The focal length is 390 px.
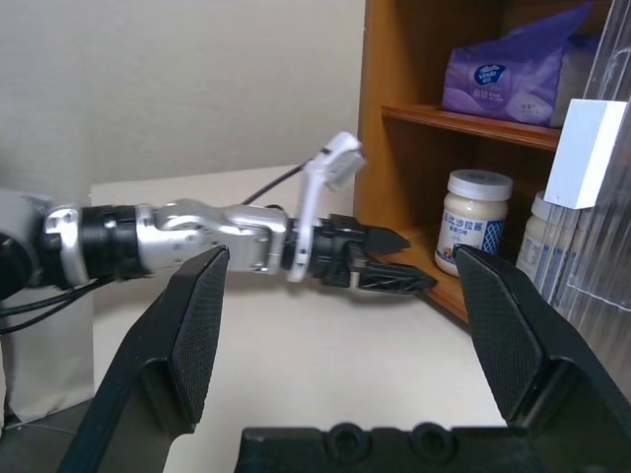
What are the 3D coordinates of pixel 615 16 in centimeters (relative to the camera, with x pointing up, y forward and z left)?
(9.5, 16.7, -13.1)

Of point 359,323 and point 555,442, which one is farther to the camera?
point 359,323

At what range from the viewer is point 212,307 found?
93 mm

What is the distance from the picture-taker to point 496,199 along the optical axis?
294 mm

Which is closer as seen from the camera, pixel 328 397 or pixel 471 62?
pixel 328 397

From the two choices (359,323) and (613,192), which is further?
(359,323)

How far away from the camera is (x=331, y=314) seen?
0.307 metres

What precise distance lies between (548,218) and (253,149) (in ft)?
2.333

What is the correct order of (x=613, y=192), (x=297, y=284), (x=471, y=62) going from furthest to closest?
1. (x=297, y=284)
2. (x=471, y=62)
3. (x=613, y=192)

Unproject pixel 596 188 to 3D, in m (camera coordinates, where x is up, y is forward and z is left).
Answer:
(0.022, 0.181, -0.134)

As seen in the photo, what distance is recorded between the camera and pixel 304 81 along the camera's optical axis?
2.745ft

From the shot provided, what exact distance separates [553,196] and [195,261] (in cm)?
17.4

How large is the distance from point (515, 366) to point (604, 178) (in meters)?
0.152

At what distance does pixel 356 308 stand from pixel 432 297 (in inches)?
2.37

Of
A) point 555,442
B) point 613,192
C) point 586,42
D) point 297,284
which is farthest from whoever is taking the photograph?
point 297,284

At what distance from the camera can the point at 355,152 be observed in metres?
0.309

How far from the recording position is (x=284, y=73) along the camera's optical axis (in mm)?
816

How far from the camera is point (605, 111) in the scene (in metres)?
0.165

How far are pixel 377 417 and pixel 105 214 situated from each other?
220mm

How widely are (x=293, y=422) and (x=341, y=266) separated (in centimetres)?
12.2

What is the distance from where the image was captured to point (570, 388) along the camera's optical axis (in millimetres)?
66

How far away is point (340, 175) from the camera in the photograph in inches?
12.58

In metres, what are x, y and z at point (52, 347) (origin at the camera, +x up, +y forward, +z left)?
(-0.255, 0.878, 0.587)
